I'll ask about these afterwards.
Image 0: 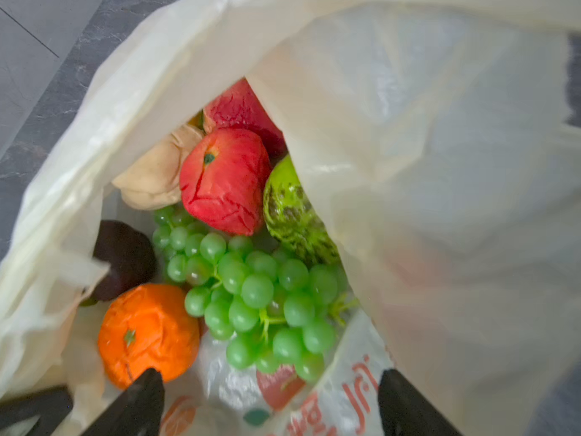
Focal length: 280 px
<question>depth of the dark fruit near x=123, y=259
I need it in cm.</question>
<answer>21.9</answer>
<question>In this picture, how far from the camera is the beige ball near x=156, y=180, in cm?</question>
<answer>20.0</answer>
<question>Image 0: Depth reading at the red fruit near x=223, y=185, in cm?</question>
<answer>17.7</answer>
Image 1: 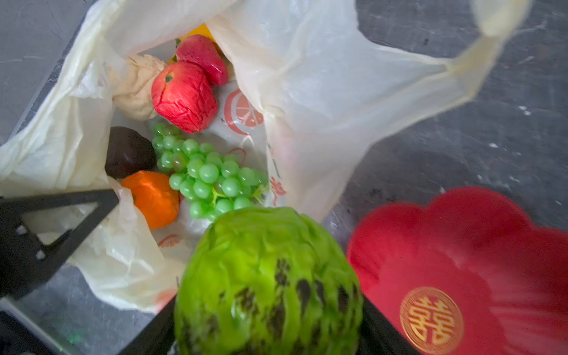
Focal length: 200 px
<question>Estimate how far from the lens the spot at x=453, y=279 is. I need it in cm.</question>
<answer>21.2</answer>
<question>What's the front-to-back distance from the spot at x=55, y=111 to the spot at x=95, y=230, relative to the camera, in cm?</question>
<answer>4.3</answer>
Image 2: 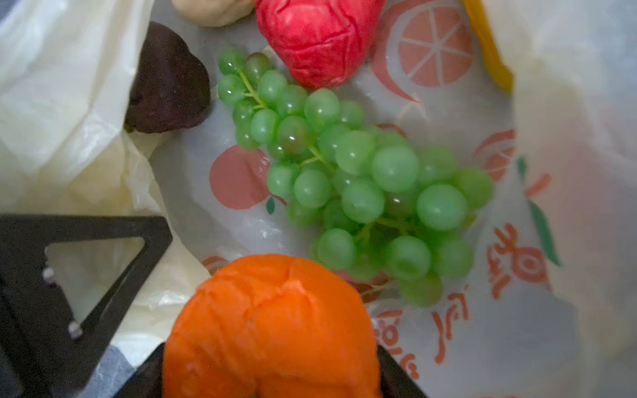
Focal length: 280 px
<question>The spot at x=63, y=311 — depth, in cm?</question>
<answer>9.0</answer>
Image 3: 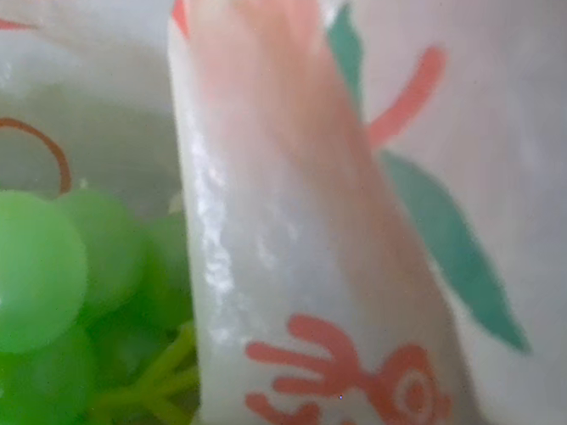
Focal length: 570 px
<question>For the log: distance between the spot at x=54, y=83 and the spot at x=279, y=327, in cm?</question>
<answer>6.0</answer>
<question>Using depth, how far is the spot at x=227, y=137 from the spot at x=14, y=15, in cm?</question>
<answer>6.1</answer>
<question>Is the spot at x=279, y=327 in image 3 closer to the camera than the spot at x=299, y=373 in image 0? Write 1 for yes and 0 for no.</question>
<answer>1</answer>
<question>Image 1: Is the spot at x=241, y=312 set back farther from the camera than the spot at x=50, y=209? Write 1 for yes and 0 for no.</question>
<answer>0</answer>
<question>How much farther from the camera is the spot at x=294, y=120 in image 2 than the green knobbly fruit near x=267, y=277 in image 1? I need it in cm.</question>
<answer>8.4</answer>
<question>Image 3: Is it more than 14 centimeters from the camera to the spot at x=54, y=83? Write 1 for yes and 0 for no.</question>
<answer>0</answer>
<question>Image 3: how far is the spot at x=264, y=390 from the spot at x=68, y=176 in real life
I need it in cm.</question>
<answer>5.2</answer>
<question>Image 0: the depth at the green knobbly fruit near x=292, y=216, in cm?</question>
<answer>17.1</answer>
